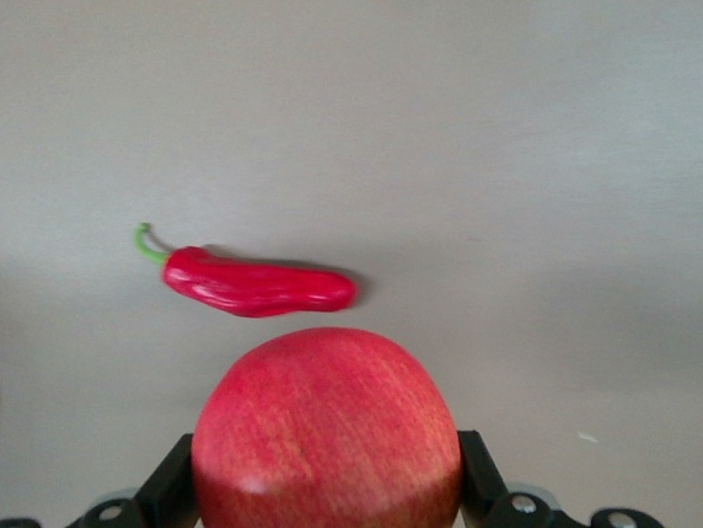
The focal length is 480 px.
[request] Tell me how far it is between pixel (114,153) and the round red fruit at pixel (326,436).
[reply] about 13.4 inches
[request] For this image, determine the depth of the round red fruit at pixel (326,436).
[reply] about 4.3 inches
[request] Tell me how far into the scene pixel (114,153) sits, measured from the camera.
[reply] about 14.6 inches
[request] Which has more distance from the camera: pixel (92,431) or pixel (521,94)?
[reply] pixel (92,431)
